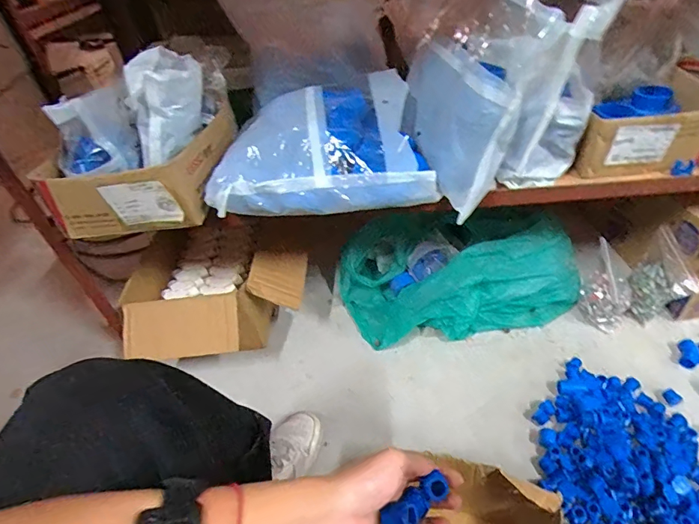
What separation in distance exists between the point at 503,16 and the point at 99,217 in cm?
58.3

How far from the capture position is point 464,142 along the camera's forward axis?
23.43 inches

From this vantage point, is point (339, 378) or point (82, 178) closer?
point (82, 178)

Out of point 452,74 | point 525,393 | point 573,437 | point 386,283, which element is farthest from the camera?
point 386,283

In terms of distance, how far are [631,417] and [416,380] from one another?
35.8 cm

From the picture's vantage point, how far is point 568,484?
2.002 feet

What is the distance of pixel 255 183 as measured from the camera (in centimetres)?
59.3

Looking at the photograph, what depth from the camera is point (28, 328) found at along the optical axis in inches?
40.08

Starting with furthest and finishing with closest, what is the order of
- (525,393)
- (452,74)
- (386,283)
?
(386,283) > (525,393) > (452,74)

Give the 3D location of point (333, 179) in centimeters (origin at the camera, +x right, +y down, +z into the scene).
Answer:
(-2.0, -11.5, 60.9)

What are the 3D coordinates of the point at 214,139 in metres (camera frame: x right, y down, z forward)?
(-0.198, -0.182, 0.667)

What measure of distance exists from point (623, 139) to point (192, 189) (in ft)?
2.008

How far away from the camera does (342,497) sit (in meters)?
0.303

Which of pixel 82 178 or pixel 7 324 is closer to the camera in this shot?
pixel 82 178

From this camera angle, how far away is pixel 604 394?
0.707 metres

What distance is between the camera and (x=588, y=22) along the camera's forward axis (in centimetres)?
46.2

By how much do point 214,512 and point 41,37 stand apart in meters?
1.485

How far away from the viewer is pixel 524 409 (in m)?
0.718

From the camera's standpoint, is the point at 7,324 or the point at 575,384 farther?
the point at 7,324

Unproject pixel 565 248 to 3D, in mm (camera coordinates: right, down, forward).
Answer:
(444, -27, 855)

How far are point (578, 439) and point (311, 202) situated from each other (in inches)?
21.79

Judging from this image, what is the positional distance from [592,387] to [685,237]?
12.78 inches

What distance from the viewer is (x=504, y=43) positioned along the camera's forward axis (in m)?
0.555
